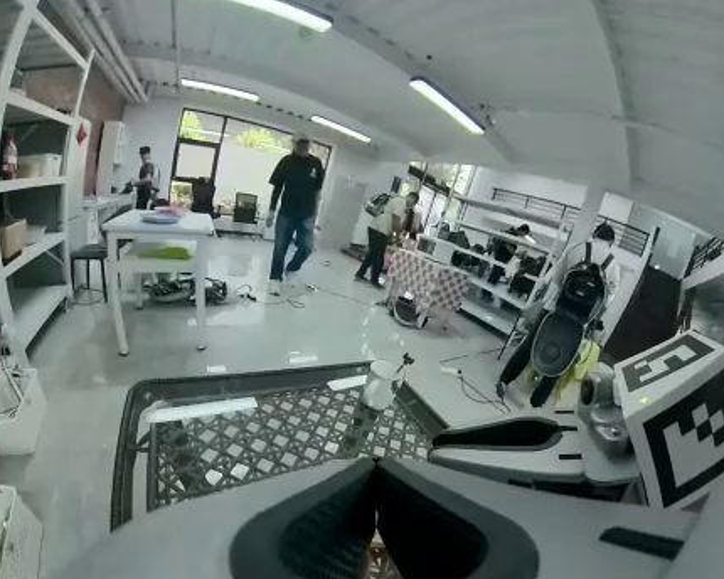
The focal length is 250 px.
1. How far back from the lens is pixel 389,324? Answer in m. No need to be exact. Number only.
2.73
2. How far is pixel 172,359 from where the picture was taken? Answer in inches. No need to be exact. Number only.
52
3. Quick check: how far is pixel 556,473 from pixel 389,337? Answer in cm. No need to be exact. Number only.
236
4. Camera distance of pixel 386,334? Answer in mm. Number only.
2472
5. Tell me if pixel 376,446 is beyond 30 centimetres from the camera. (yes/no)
Yes.
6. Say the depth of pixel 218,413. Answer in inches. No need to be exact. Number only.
15
